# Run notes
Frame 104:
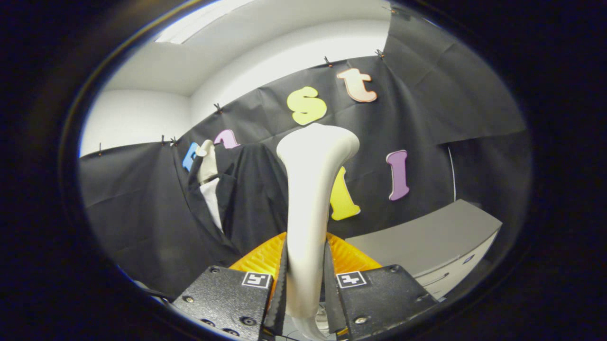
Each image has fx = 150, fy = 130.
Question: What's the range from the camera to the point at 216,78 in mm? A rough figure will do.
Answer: Approximately 1268 millimeters

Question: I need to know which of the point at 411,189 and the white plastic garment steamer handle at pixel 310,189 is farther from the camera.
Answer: The point at 411,189

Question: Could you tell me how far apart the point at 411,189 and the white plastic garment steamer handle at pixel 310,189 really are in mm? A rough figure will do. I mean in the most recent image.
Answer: Approximately 790 millimeters

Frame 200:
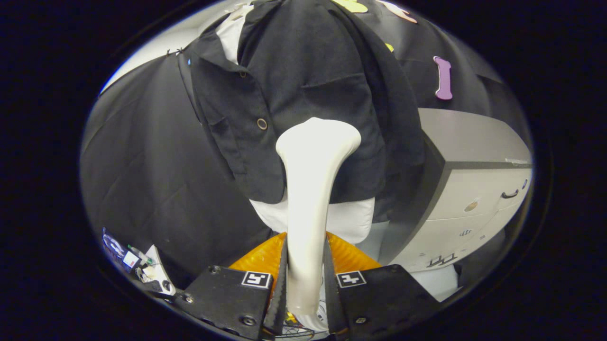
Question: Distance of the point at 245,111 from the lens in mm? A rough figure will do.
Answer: Approximately 243 millimeters

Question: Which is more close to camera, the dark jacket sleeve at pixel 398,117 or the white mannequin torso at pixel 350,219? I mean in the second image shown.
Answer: The dark jacket sleeve

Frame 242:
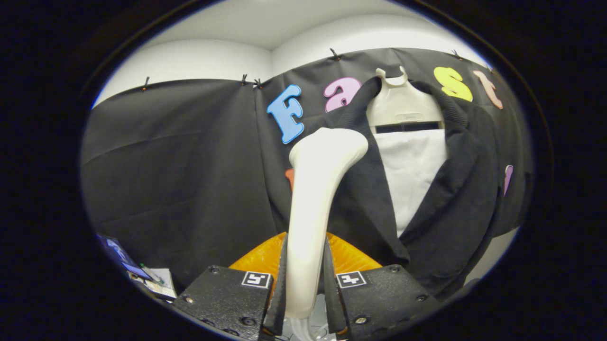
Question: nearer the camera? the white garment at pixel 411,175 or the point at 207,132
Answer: The white garment at pixel 411,175

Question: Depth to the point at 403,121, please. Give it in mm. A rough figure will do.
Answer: Approximately 201 millimeters

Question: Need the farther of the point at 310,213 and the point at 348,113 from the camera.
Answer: The point at 348,113

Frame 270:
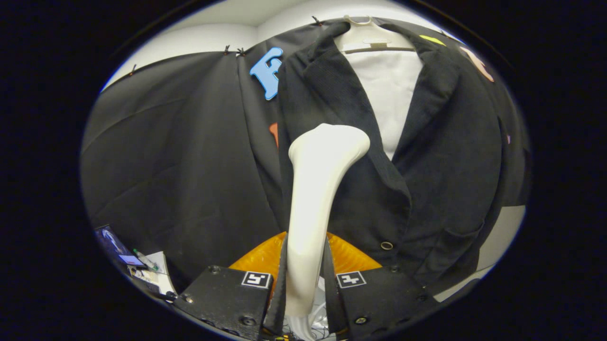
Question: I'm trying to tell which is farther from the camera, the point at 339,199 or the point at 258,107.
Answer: The point at 258,107

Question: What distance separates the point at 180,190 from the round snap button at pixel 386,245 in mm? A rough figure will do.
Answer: Approximately 891 millimeters

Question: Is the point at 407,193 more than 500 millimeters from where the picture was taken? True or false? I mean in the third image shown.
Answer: False

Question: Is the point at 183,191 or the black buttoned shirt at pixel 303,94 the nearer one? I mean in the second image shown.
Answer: The black buttoned shirt at pixel 303,94

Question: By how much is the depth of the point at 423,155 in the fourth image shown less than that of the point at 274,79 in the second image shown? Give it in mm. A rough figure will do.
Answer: 48 millimeters

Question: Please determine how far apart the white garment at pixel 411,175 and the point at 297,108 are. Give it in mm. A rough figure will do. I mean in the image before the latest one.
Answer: Approximately 728 millimeters

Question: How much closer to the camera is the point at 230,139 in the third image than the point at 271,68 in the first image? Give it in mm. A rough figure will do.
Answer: 236 millimeters

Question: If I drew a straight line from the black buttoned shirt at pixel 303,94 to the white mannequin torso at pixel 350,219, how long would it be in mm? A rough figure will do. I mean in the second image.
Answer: Approximately 300 millimeters

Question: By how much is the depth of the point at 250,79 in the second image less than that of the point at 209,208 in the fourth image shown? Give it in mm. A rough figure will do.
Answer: 510 millimeters

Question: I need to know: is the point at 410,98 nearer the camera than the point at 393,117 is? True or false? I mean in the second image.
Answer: True

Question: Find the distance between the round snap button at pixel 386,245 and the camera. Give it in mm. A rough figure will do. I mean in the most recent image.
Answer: Approximately 199 millimeters

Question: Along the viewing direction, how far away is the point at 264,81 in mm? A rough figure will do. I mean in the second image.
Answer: Approximately 202 millimeters

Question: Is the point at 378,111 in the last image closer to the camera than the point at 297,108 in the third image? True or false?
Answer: True

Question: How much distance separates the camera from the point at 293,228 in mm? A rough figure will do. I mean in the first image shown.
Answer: Approximately 114 millimeters

